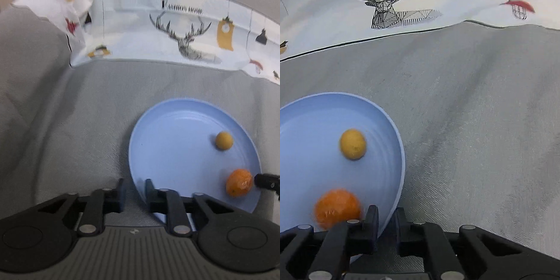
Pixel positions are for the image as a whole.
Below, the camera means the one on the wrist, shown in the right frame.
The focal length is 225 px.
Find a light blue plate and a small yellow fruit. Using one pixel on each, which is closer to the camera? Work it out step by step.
Light blue plate: at (281, 151), depth ≈ 23.8 cm
Small yellow fruit: at (353, 144), depth ≈ 20.5 cm
Depths: 20.5 < 23.8
Closer: small yellow fruit
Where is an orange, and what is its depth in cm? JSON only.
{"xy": [337, 209], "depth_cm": 15.7}
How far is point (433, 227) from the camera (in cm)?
9.5
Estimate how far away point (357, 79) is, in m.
0.279
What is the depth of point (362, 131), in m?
0.225
